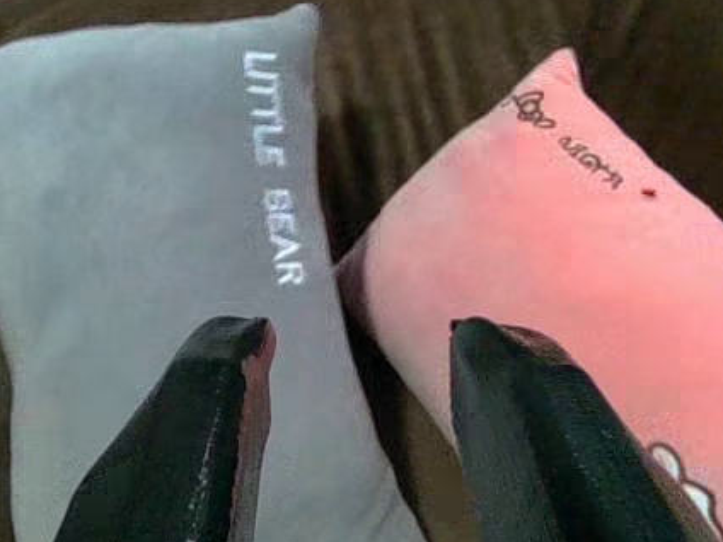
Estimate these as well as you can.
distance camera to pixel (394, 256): 54.5 centimetres.
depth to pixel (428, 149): 60.5 centimetres.
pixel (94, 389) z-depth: 39.3 centimetres.
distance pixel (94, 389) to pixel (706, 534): 38.1 centimetres.
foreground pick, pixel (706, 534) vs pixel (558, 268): Pixel (706, 534).
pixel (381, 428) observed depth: 56.7 centimetres.
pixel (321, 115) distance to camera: 58.4 centimetres.
